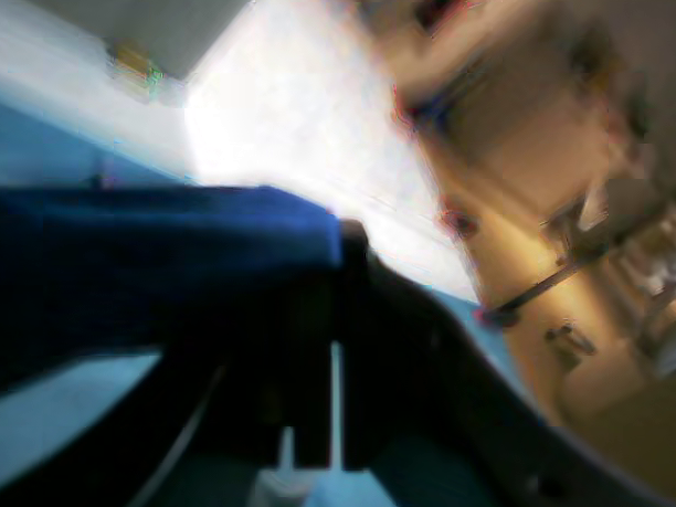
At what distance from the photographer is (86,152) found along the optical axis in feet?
1.752

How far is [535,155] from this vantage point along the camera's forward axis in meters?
4.624

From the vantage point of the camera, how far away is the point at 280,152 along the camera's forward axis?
82.0 centimetres

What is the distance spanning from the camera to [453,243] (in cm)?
115.5

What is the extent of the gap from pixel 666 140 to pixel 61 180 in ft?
15.813

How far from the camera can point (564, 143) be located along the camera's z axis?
4.547 metres

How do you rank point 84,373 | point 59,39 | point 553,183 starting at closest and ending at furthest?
point 84,373
point 59,39
point 553,183

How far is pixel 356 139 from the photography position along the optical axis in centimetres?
106.2

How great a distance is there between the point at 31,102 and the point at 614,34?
433.8cm

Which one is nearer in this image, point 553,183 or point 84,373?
point 84,373

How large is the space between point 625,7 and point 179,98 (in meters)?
4.104

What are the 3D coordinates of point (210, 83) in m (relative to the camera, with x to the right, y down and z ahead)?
(-0.165, -0.219, 0.780)

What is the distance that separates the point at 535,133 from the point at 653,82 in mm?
840

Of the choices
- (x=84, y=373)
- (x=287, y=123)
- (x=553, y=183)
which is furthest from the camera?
(x=553, y=183)

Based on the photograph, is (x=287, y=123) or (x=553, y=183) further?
(x=553, y=183)

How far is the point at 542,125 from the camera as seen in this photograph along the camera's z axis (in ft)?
14.616

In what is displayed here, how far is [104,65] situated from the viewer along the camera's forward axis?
62.8cm

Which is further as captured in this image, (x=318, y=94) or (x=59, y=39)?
(x=318, y=94)

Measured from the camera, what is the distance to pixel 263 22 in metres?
1.035

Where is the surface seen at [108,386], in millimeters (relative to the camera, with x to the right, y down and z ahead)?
(-156, 90, 406)

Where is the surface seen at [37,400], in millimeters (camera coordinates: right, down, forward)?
(-190, 93, 376)

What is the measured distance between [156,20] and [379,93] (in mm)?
734

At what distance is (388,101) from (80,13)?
0.809m
